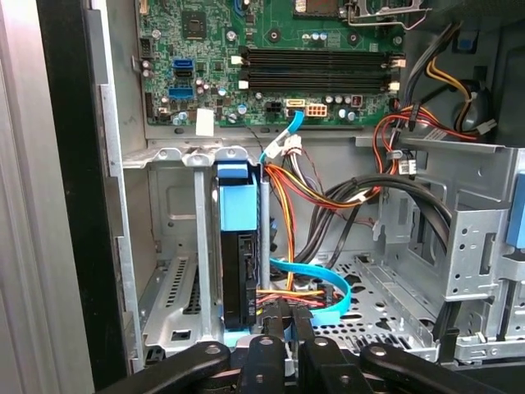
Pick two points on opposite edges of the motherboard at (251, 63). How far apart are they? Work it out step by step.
Actual size ~ 23.6 cm
Endpoints: (140, 63), (402, 63)
Size in the image = 402 - 140 = 262 px
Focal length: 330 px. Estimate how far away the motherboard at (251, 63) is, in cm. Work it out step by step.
Depth = focal length * actual size / size in the image = 330 * 23.6 / 262 = 29.7 cm
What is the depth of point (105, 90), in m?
0.155
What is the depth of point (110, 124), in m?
0.159
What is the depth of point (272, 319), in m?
0.147
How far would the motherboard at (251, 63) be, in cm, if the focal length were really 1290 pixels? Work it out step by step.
Depth = focal length * actual size / size in the image = 1290 * 23.6 / 262 = 116.2 cm
